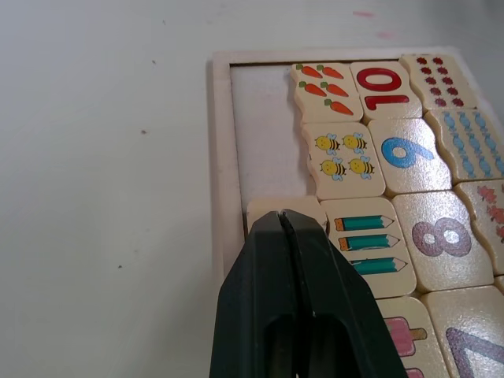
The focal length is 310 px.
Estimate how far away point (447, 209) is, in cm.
11.3
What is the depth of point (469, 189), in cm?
11.8
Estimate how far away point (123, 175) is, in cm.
12.0
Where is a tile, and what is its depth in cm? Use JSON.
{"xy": [449, 257], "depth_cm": 10.5}
